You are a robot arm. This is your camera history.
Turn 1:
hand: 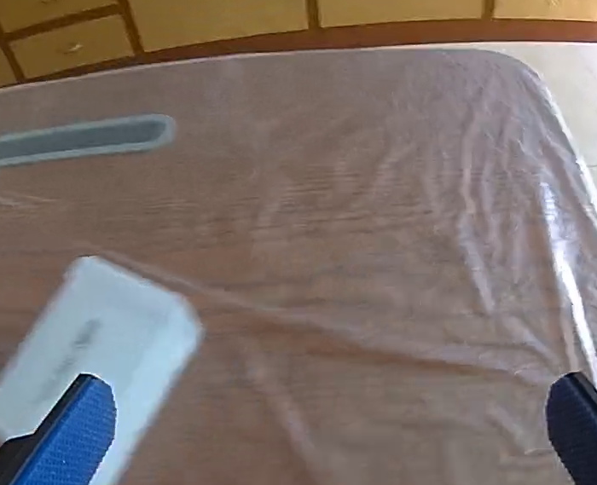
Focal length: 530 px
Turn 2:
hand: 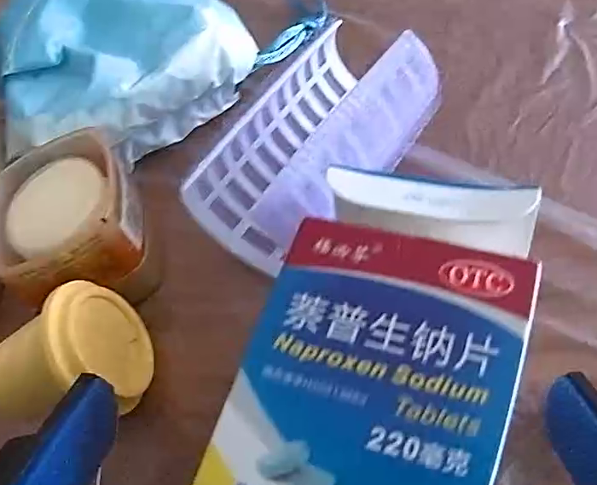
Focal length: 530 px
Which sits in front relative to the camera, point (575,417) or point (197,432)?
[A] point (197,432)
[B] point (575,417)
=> [B]
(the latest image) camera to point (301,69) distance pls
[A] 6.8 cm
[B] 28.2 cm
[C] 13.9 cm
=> [C]
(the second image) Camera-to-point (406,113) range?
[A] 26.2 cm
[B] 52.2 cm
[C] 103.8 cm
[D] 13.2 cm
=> [D]
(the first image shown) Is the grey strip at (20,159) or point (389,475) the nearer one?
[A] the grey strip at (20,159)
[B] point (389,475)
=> [B]
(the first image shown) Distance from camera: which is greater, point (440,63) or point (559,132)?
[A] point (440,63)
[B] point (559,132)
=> [A]
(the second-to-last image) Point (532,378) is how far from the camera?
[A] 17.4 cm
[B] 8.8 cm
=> [A]
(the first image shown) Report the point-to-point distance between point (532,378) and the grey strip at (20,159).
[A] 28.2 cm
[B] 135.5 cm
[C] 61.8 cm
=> [A]
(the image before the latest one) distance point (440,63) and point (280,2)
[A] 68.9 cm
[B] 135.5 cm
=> [B]
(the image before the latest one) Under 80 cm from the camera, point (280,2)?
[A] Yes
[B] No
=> [B]
